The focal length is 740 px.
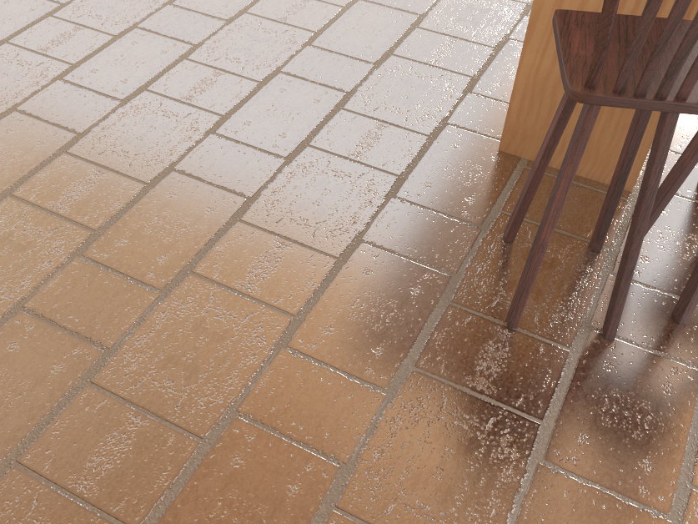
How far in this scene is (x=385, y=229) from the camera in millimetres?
2678

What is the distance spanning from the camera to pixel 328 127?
10.2 feet

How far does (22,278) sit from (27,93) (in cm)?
114

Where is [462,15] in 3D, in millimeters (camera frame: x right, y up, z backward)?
(578, 1259, -3831)

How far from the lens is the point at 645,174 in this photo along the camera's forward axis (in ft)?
6.69

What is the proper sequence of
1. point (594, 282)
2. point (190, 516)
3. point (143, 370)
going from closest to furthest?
point (190, 516) → point (143, 370) → point (594, 282)

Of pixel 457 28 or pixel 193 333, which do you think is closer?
pixel 193 333

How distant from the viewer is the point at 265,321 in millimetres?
2352

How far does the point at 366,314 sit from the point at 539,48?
116 cm

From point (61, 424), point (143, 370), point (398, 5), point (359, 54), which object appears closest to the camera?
point (61, 424)

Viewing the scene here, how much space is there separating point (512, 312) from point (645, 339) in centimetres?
43

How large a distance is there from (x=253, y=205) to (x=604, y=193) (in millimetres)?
1337

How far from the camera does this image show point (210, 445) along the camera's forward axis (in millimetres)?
2031

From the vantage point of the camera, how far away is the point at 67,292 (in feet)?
7.88

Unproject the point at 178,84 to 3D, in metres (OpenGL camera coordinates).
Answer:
(-0.76, 0.79, -3.29)

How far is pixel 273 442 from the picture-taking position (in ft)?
6.72

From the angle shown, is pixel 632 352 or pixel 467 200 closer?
pixel 632 352

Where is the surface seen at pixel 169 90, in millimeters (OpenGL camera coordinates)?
(-791, 755, -3253)

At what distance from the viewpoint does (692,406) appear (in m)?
2.20

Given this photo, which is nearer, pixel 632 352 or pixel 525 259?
pixel 632 352

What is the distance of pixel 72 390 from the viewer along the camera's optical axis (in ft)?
7.01

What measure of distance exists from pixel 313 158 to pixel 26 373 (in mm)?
1356

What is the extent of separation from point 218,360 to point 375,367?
48cm
